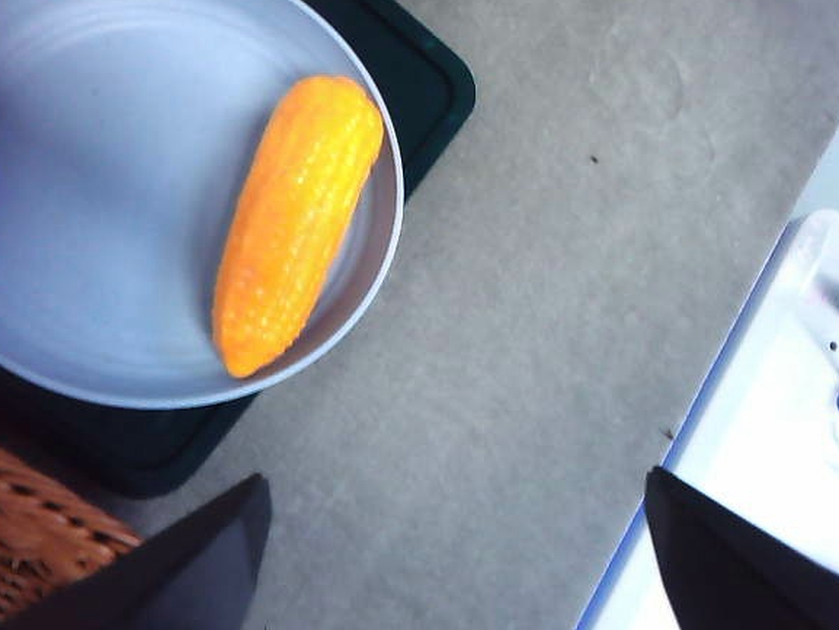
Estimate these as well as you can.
approach-axis distance from fingertips to the brown wicker basket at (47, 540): 8 cm.
the plate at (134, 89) left-right relation to gripper: Left.
the corn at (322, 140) left-right offset from the fingertips: 6 cm left.
required lateral move for the dark rectangular tray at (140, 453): Left.
